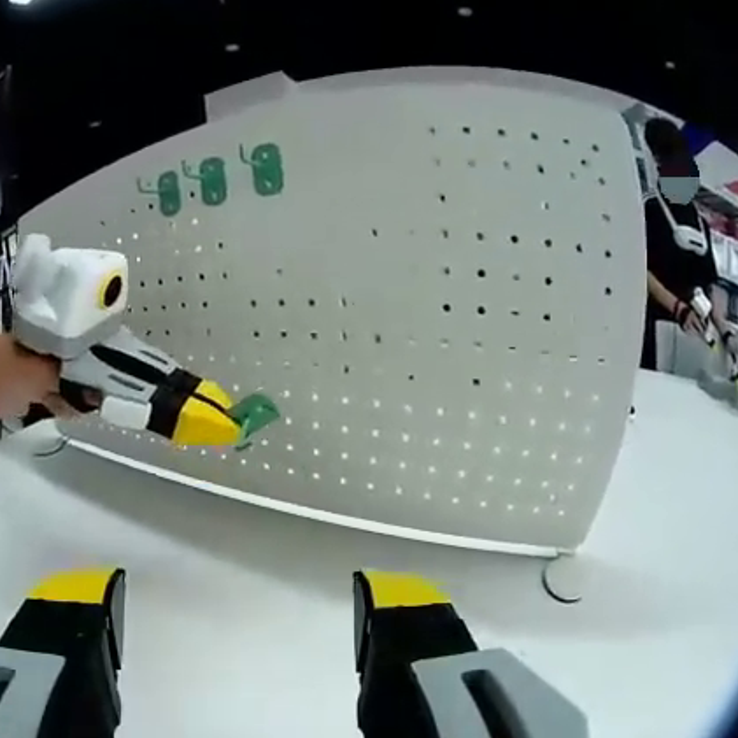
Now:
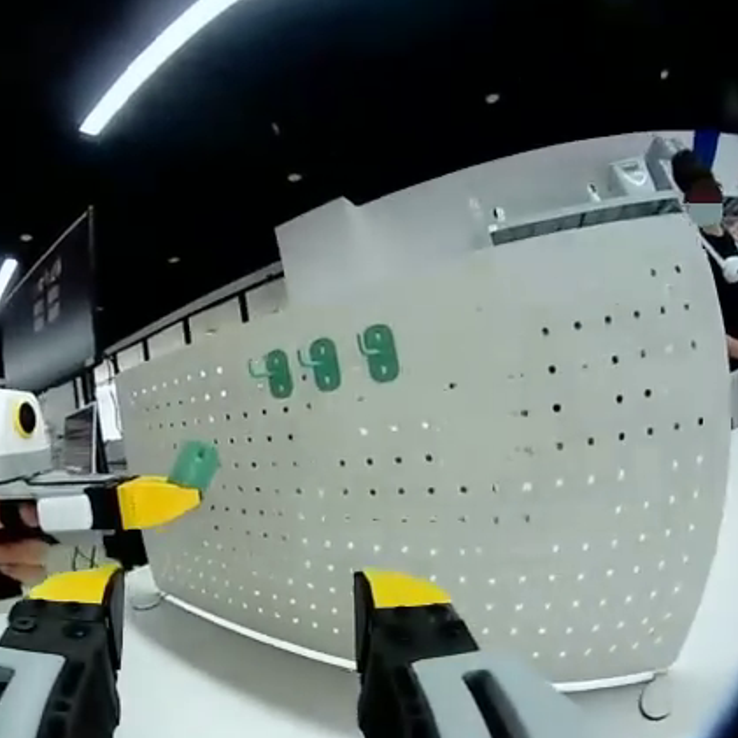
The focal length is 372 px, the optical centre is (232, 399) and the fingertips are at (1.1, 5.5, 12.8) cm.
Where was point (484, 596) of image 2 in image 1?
[398, 453]
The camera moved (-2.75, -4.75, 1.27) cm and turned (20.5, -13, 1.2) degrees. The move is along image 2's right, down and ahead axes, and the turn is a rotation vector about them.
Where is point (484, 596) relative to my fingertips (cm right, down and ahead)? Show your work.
In image 1: (398, 453)
Lens distortion: too large to triangulate
Estimated depth ~ 21.4 cm
Right of the camera ~ 20.0 cm
Down from the camera ~ 15.7 cm
From the fingertips = (right, down, depth) - fingertips = (20.0, 15.7, 21.4) - (1.1, 5.5, 12.8) = (18.9, 10.2, 8.6) cm
Would the fingertips close on that exact spot? no
